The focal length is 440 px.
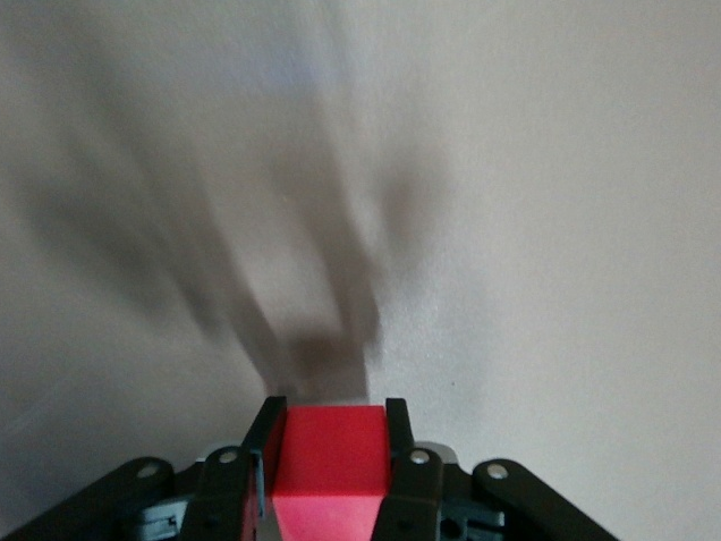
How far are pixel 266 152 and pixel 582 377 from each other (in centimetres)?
16.3

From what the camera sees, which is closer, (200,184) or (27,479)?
(200,184)

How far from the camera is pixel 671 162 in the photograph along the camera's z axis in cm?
15.3

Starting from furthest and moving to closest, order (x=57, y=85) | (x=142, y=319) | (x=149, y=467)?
(x=142, y=319) > (x=57, y=85) > (x=149, y=467)

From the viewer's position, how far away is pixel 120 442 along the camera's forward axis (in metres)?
0.188

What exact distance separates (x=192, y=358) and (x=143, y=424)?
0.135 feet

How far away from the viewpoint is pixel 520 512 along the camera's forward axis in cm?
9.3

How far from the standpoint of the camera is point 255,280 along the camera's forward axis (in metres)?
0.162

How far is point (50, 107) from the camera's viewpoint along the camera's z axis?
5.20 inches

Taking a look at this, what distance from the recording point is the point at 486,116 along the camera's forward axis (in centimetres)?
14.3

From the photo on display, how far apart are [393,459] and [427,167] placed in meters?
0.092

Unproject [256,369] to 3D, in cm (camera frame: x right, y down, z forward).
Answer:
(-4.2, 4.0, 17.9)

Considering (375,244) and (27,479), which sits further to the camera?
(27,479)

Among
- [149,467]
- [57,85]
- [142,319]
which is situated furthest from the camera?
[142,319]

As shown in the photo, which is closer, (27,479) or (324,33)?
(324,33)

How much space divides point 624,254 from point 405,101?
0.104 m

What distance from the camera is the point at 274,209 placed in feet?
0.492

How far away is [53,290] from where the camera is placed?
157 millimetres

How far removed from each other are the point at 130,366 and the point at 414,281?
0.382ft

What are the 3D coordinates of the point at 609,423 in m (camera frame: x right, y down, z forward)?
(0.119, 0.073, 0.206)

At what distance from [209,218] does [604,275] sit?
15.1 cm

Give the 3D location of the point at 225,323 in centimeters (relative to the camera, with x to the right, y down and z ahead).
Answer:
(-5.2, 2.0, 16.9)

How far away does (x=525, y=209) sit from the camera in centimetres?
15.7
